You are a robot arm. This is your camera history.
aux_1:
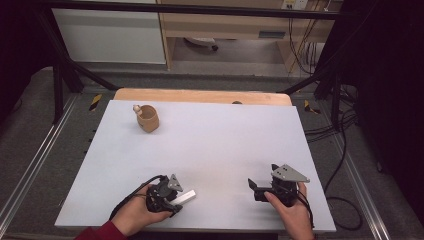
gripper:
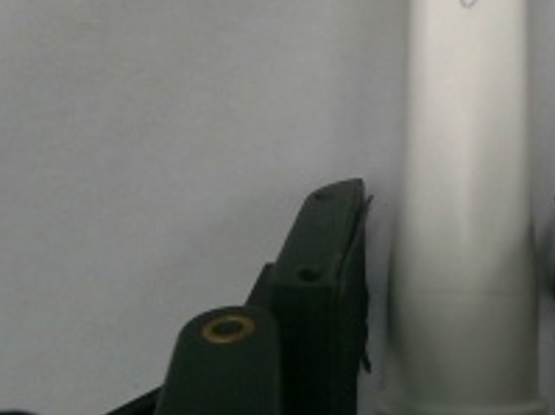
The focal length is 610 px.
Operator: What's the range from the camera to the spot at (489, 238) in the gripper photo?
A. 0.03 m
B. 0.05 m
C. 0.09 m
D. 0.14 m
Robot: C. 0.09 m
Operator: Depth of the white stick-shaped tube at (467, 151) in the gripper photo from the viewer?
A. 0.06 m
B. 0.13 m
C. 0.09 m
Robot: C. 0.09 m
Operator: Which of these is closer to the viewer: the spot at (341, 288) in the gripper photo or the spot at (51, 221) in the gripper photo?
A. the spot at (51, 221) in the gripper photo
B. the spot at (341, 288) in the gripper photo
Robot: B. the spot at (341, 288) in the gripper photo
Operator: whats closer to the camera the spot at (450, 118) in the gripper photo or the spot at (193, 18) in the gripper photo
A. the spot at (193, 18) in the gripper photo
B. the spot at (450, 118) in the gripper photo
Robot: B. the spot at (450, 118) in the gripper photo
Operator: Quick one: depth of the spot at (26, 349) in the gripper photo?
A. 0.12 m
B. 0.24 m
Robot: A. 0.12 m
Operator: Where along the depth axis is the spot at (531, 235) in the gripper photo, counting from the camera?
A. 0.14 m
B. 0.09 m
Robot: B. 0.09 m
